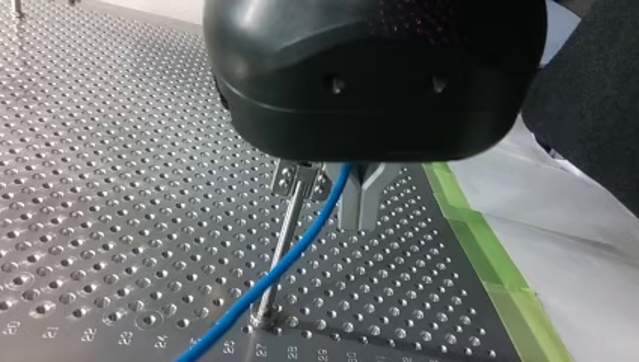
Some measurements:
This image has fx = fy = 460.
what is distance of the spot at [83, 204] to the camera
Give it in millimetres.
around 353 mm
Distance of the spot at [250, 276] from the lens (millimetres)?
around 336 mm
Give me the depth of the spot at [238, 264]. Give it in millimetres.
around 342 mm
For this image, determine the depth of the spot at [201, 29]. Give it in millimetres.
around 784 mm
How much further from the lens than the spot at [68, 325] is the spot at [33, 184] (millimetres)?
around 90 mm
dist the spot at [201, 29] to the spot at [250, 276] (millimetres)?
around 586 mm
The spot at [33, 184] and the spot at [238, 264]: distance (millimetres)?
around 172 mm
